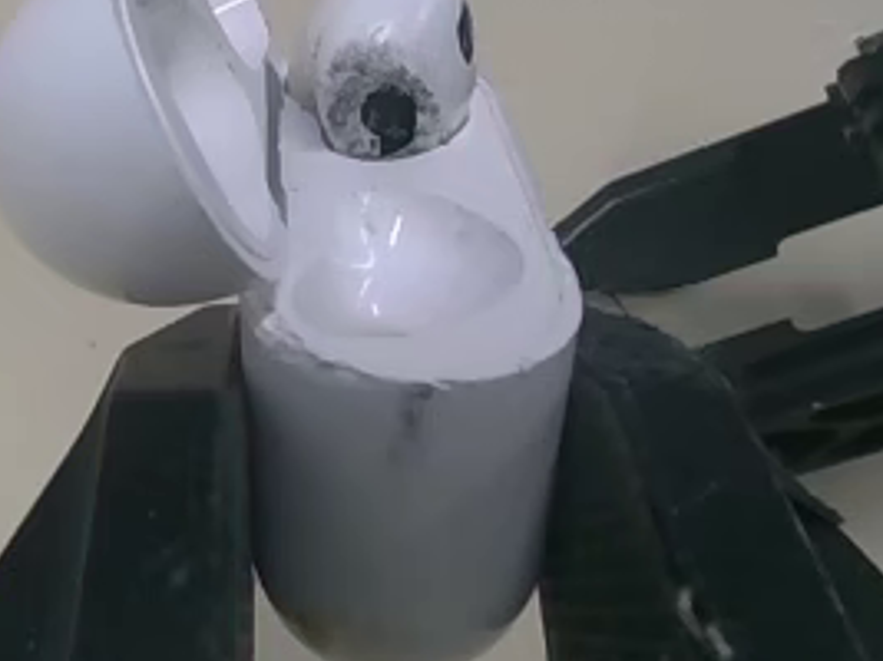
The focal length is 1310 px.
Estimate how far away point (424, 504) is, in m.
0.074
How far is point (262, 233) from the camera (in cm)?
7.9
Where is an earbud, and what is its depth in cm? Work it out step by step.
Pixel: (388, 74)
Edge pixels: (302, 57), (471, 57)
Span in the image = 471 - 302 = 169 px
Physical span ≈ 1.1 cm
Distance from the camera = focal length × physical span / span in the image = 1310 × 1.1 / 169 = 8.5 cm
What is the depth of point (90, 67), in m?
0.076
